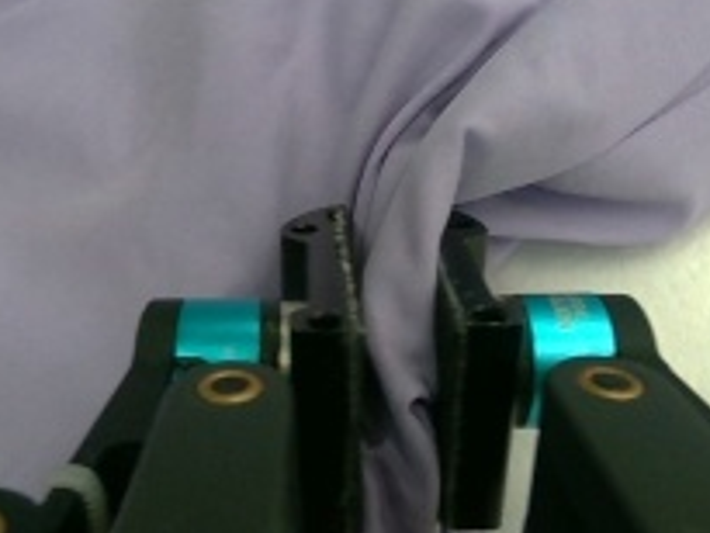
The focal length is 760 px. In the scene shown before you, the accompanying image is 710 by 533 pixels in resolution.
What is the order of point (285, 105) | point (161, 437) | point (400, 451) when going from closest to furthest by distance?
1. point (161, 437)
2. point (400, 451)
3. point (285, 105)

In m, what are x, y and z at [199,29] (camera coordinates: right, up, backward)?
(-0.022, 0.034, -0.109)

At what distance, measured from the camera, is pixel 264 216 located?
0.100m

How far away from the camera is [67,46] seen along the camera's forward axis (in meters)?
0.115

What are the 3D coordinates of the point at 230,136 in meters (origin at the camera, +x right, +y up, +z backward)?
(-0.017, 0.018, -0.103)

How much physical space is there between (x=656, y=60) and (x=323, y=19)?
4.6 centimetres

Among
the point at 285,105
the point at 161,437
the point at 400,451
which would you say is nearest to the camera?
the point at 161,437

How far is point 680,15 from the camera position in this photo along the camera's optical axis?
4.25 inches

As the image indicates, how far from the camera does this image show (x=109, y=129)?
0.107 m

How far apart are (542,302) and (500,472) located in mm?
18

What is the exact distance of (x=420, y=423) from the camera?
8.3cm

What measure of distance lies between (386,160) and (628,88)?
0.110 ft

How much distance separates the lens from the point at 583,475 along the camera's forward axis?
0.199 feet

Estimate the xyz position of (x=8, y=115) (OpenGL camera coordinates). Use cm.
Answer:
(-5.2, 2.3, -11.1)

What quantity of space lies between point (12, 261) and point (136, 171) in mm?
21

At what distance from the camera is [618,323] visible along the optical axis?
76 millimetres

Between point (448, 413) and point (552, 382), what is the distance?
1.5cm

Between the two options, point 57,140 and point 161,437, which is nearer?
point 161,437

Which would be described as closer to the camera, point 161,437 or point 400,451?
point 161,437

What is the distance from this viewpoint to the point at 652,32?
0.106 metres

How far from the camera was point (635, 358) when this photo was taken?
7.6 cm

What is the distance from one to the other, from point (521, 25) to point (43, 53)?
2.79 inches

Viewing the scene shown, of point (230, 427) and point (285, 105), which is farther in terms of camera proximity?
point (285, 105)
